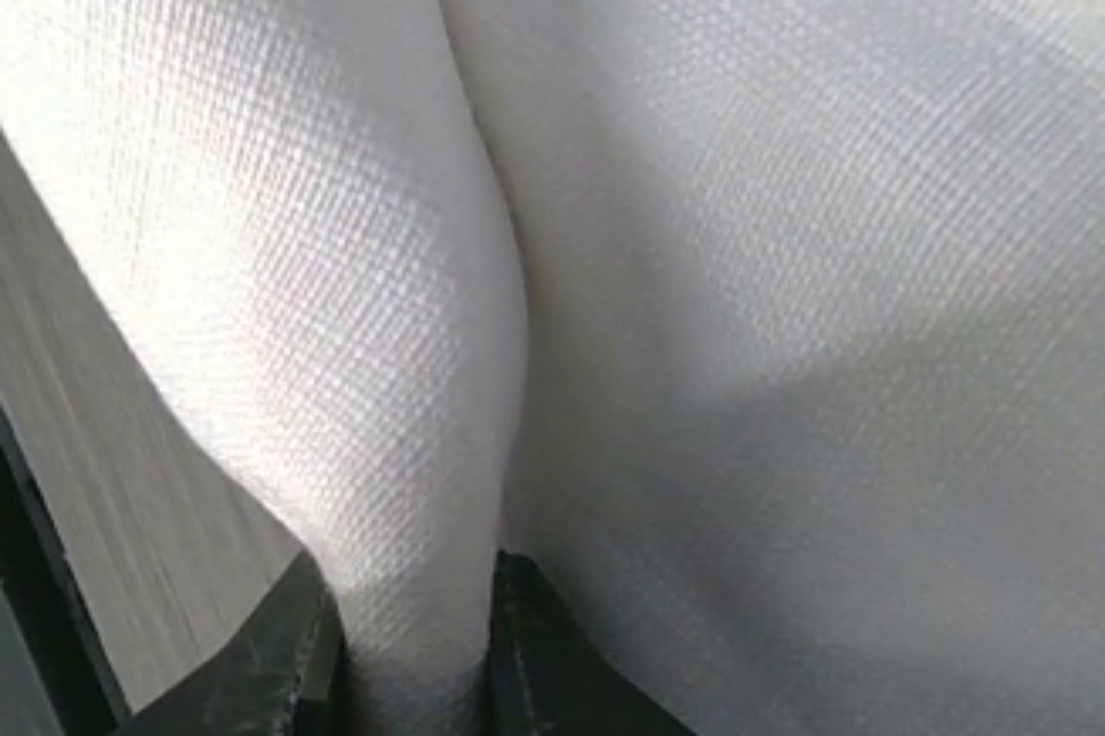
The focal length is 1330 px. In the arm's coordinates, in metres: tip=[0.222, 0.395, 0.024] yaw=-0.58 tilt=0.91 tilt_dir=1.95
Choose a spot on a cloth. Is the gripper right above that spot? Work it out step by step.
Cloth: pixel (741, 99)
Where the gripper would land: (482, 550)
Error right in the picture: about 0.031 m
Error up in the picture: about 0.056 m
Picture right, in the arm's axes = (cos(yaw), sin(yaw)) = (cos(-0.58), sin(-0.58)) = (0.836, -0.548)
Picture up, in the arm's axes = (-sin(yaw), cos(yaw)) = (0.548, 0.836)
Move = error right * picture right + error up * picture up = 0.031 * (0.836, -0.548) + 0.056 * (0.548, 0.836) = (0.057, 0.030) m
Target = tip + move = (0.222, 0.395) + (0.057, 0.030) = (0.279, 0.425) m
Length of the move = sqrt(0.057^2 + 0.030^2) = 0.064 m
Lined up (within 0.02 m)? 0.064 >= 0.02, so no
